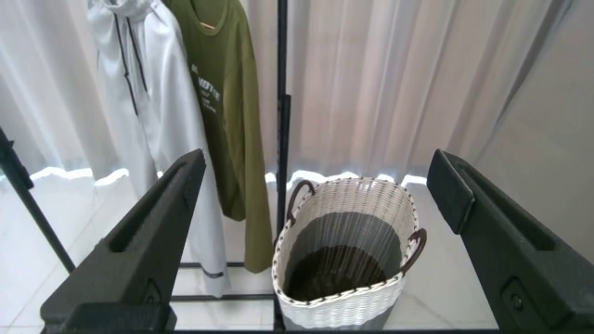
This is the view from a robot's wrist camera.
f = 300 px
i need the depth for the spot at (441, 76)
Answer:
144 centimeters
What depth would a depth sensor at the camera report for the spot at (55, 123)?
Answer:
145 centimeters
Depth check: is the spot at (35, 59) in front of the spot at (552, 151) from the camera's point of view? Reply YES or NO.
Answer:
NO
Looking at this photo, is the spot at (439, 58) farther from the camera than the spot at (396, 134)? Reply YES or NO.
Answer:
NO
